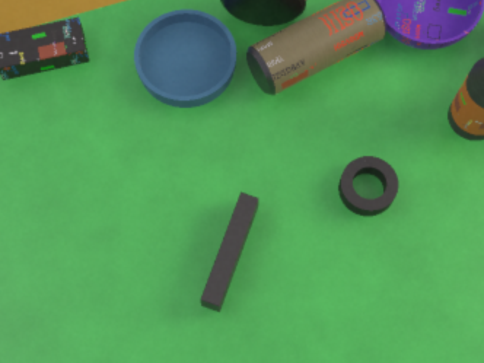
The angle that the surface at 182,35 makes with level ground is 0 deg.
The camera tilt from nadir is 20 deg.
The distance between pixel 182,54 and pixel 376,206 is 9.8 inches.
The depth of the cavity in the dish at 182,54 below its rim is 0.6 inches.
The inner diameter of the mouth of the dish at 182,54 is 3.6 inches.
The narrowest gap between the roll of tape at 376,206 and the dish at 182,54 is 5.6 inches.
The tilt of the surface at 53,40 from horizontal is 0 deg.
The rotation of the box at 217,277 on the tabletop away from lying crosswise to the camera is 71 deg.
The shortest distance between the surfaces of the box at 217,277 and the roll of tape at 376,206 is 3.1 inches.
